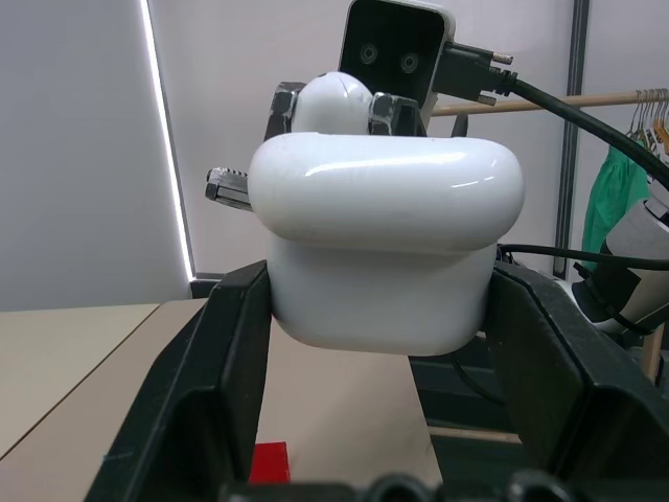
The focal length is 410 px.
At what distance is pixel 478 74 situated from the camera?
6.82 inches

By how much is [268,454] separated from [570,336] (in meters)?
0.283

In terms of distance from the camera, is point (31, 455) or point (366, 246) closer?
point (366, 246)

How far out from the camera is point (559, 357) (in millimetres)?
64

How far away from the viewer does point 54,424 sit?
39.7 centimetres

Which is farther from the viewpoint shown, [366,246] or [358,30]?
[358,30]

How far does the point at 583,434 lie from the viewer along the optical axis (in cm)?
6.2

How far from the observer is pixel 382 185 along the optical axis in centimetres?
7.2

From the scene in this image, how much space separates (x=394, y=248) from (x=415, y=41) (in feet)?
0.405

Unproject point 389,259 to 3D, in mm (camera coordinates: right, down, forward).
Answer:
(11, 2, 86)

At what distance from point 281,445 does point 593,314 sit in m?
0.251

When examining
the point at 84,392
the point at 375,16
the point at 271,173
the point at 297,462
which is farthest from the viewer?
the point at 84,392

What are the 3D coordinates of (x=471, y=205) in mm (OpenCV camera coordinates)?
(23, -8, 70)

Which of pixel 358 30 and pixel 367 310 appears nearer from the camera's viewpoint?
pixel 367 310

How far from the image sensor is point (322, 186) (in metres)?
0.073

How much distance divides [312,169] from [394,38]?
123 mm

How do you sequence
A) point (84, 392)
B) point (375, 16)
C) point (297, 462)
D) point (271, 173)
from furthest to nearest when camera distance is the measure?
point (84, 392), point (297, 462), point (375, 16), point (271, 173)

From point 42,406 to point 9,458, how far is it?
0.074 metres

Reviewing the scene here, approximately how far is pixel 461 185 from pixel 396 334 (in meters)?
0.037

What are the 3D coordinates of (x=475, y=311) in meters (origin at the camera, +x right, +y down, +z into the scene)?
(0.030, 0.013, 0.090)

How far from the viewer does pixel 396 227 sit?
74 mm

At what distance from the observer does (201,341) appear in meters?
0.067

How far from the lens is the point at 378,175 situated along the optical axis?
0.236 ft
